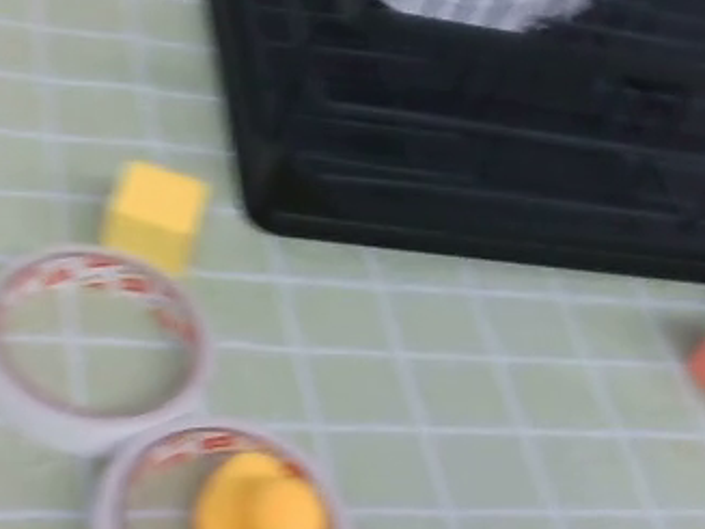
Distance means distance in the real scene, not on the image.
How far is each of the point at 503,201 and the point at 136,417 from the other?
22.3cm

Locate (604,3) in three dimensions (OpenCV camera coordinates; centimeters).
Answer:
(16.3, -16.9, 84.2)

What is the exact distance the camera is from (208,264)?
58.1cm

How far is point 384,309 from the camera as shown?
0.597 meters

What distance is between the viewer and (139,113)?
0.637m

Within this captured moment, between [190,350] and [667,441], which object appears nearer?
[190,350]

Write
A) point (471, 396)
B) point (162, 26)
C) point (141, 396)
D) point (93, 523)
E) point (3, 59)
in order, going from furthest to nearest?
point (162, 26), point (3, 59), point (471, 396), point (141, 396), point (93, 523)

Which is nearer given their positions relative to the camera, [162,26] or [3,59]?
[3,59]

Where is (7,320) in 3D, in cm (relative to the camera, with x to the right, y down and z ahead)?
(-13.8, 2.2, 52.1)

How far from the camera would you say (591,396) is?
604 mm

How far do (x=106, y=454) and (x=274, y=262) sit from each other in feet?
0.460

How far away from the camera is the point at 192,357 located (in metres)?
0.526

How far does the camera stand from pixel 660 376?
62.9 centimetres

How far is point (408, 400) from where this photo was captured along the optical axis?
56.4 centimetres

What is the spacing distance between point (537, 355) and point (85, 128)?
239 millimetres

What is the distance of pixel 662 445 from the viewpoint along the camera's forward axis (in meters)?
0.596

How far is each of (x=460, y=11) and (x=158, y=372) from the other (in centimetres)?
33.5

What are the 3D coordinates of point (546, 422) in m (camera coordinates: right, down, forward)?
(0.087, 0.070, 0.582)

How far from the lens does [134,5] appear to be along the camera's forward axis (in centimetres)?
69.9

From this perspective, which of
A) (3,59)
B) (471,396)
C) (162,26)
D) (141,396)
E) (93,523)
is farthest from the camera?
(162,26)

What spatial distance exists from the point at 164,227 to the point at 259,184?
77 mm

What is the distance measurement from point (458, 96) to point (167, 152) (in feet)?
0.578

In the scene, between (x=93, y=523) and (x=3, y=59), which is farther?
(x=3, y=59)
